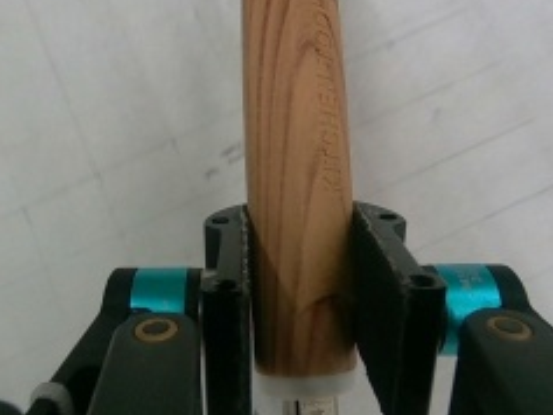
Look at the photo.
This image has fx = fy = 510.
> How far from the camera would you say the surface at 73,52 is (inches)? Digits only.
6.1
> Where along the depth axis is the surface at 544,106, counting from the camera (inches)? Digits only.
5.9
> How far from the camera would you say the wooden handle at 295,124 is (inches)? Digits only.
3.6
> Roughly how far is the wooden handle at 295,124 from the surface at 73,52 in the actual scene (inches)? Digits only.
3.9
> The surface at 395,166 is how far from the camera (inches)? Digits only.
5.7
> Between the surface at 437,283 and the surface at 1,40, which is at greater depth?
surface at 1,40
